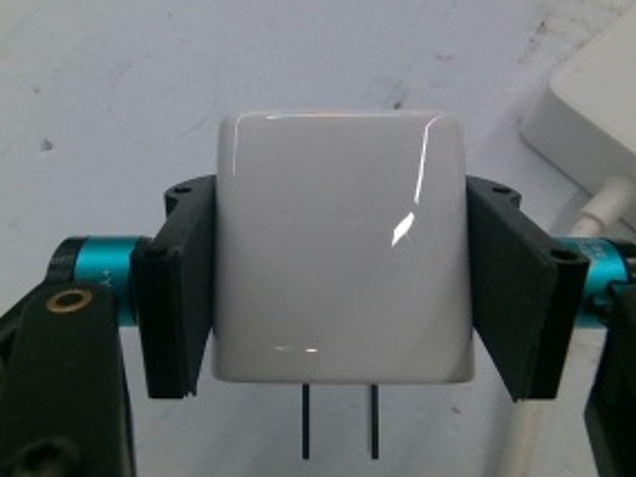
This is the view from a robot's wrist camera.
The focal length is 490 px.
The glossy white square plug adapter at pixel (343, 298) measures 4.1 cm across.
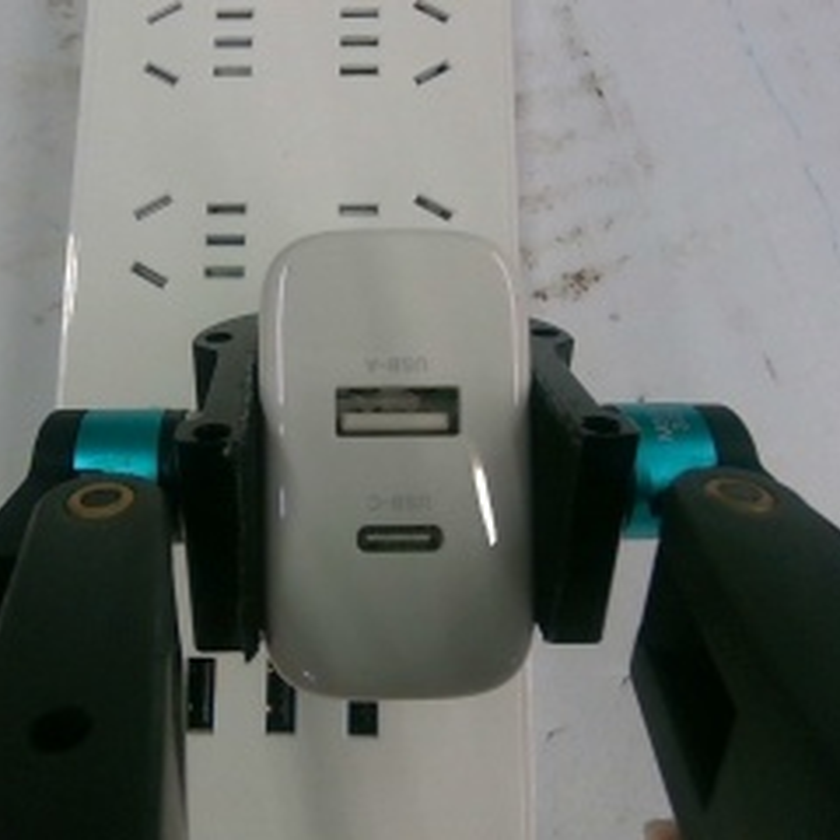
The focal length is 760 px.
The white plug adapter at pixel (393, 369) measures 3.3 cm across.
